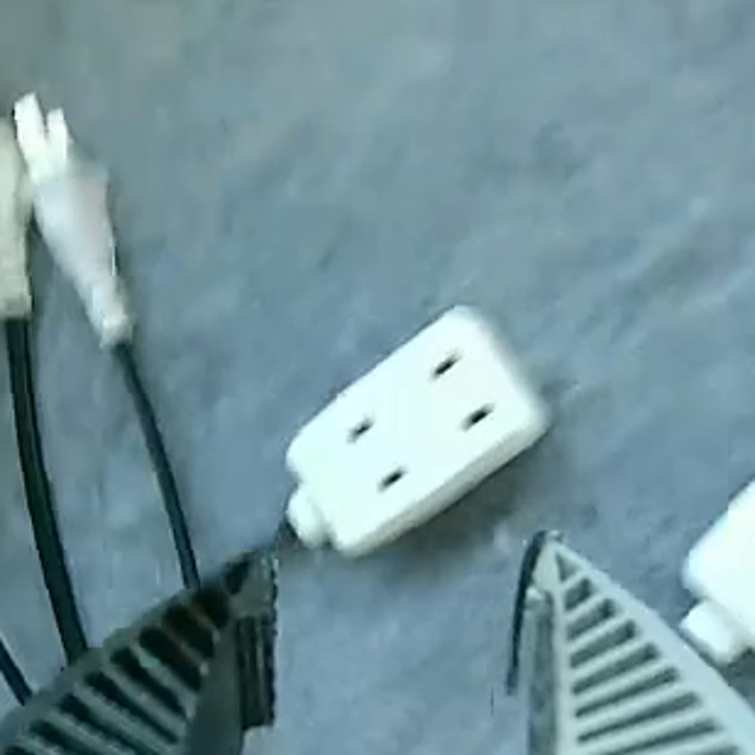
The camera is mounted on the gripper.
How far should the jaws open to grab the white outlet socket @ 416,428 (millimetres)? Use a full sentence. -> The real-world width of the white outlet socket @ 416,428 is close to 32 millimetres.
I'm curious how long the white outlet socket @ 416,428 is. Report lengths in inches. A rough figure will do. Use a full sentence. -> Taking its longest dimension, the white outlet socket @ 416,428 measures about 2 inches.
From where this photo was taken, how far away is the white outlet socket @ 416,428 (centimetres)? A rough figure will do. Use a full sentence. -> The camera is separated from the white outlet socket @ 416,428 by 22 centimetres.
